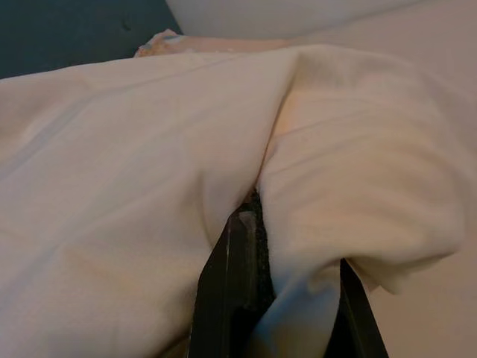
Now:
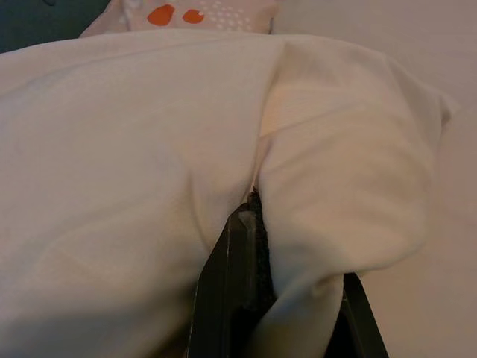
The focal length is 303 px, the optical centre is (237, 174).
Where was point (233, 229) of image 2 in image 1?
on the gripper
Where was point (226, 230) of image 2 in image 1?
on the gripper
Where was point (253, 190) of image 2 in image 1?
moved
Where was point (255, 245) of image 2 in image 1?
on the gripper
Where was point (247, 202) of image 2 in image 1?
on the gripper
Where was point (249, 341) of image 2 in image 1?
on the gripper
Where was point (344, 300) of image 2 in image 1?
on the gripper
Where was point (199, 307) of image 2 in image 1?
on the gripper
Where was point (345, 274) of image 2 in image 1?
on the gripper
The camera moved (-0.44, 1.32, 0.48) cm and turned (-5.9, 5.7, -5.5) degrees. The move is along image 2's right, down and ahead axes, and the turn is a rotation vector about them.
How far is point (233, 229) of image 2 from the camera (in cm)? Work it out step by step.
Same point in image 1: it moves with the camera, so can't triangulate
Depth by eye: about 7.5 cm
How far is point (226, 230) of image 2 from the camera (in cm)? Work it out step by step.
Same point in image 1: it moves with the camera, so can't triangulate
Depth by eye: about 7.5 cm
